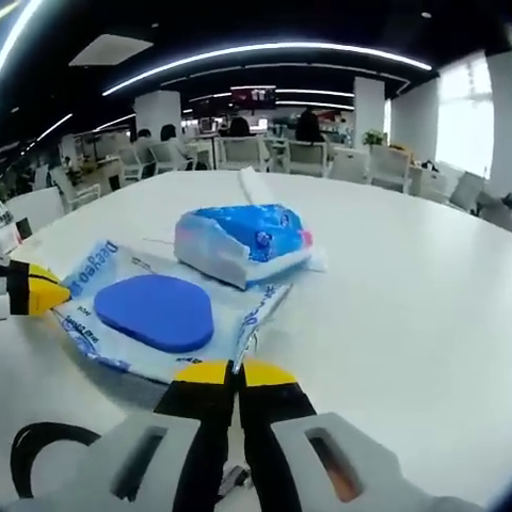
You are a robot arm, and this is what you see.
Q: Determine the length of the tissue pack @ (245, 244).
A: Around 157 mm.
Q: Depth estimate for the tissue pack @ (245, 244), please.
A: Around 215 mm.
